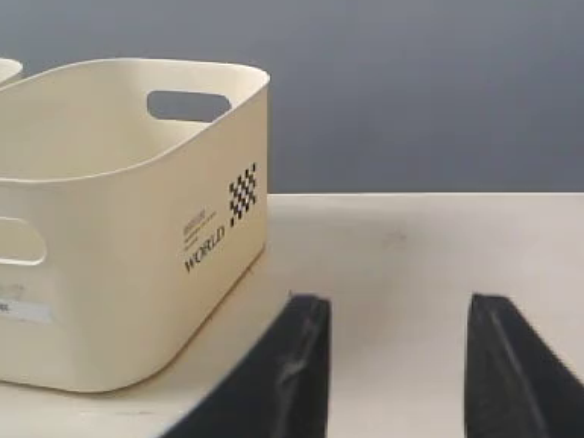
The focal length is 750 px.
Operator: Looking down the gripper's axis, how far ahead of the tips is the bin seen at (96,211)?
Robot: 0.258 metres.
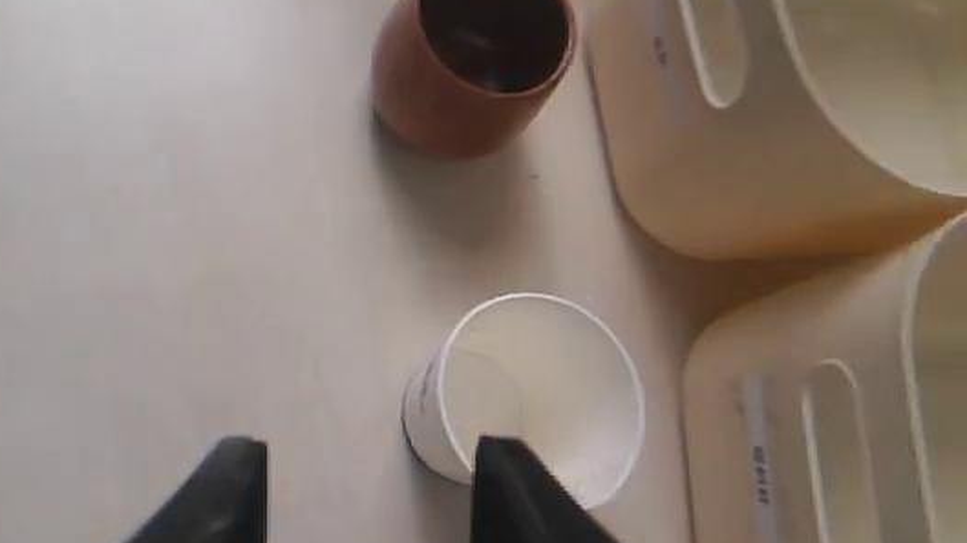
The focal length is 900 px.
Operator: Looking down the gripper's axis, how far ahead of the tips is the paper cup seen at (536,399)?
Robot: 0.219 metres.
